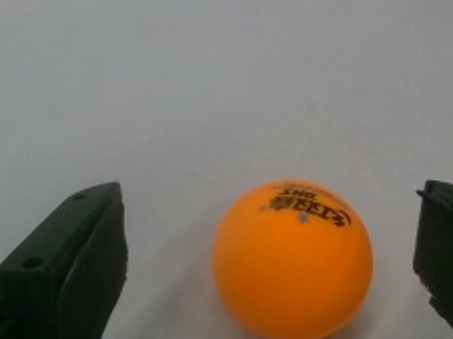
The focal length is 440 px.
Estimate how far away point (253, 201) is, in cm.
10.4
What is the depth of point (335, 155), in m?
0.166
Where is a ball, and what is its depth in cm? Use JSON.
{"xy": [295, 261], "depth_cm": 9.4}
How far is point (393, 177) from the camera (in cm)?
16.1
